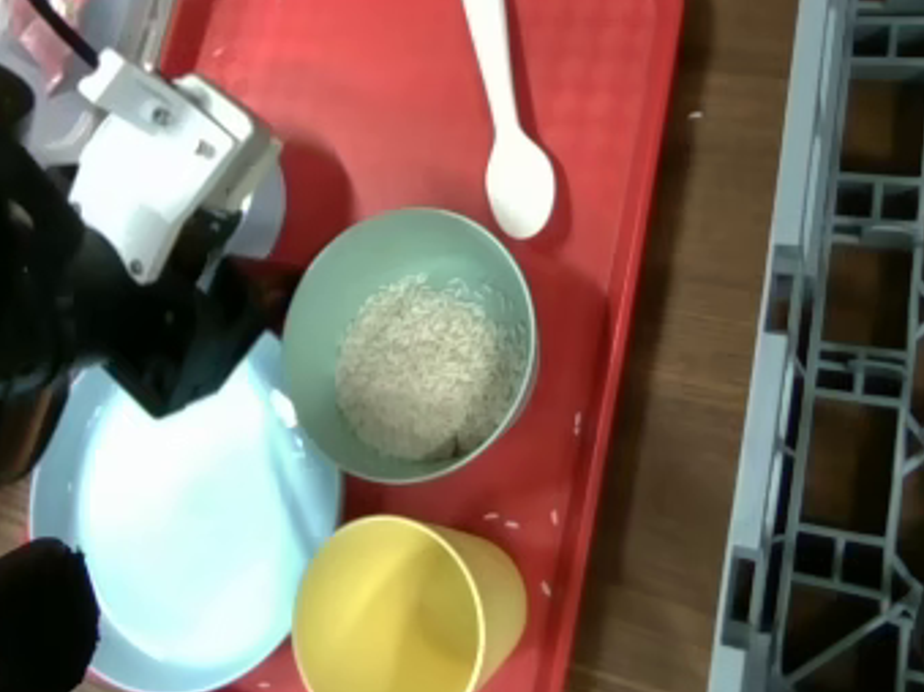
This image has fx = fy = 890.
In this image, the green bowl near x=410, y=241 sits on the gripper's left.
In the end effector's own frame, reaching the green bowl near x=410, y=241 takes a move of 43 millimeters to the left, 88 millimeters down and 300 millimeters forward.
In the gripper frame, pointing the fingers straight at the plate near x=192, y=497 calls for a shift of 158 millimeters to the left and 222 millimeters down.
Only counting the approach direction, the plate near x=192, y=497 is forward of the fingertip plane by 283 millimeters.
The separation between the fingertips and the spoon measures 336 millimeters.
